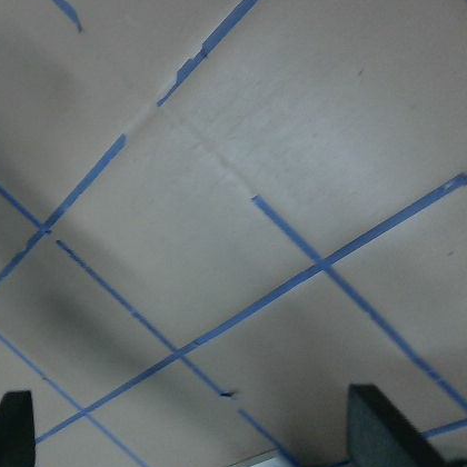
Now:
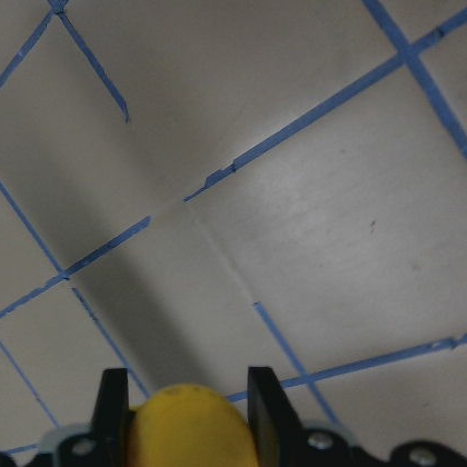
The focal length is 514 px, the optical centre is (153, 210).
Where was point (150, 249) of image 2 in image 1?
[132, 171]
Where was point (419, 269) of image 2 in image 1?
[417, 108]
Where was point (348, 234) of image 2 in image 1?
[337, 90]
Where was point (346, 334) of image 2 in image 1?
[353, 203]
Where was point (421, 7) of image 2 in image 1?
out of view
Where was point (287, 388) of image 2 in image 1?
[305, 281]
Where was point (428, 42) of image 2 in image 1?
out of view
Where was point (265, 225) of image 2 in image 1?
[249, 107]
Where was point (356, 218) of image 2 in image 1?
[343, 70]
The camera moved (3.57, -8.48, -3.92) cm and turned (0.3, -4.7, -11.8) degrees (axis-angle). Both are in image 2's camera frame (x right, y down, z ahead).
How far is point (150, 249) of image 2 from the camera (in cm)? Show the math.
Match in image 1: (132, 171)
Lens distortion: small
Without the rotation = (132, 171) rotated by (-0.3, 4.7, 11.8) degrees = (182, 175)
Disparity in y = 175 - 249 = -74 px
Pixels from centre = 175 - 210 = -35 px
Depth = (focal length * move down - pixels from centre * move ahead) / disparity = (514 * (-8.48) - (-35) * (-3.92)) / (-74) = (-4358.72 - 137.2) / (-74) = -4495.92 / (-74) = 60.8 cm
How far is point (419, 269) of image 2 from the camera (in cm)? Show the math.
Match in image 1: (417, 108)
Lens distortion: small
Without the rotation = (417, 108) rotated by (-0.3, 4.7, 11.8) degrees = (488, 169)
Disparity in y = 169 - 269 = -100 px
Pixels from centre = 169 - 210 = -41 px
Depth = (focal length * move down - pixels from centre * move ahead) / disparity = (514 * (-8.48) - (-41) * (-3.92)) / (-100) = (-4358.72 - 160.72) / (-100) = -4519.44 / (-100) = 45.2 cm
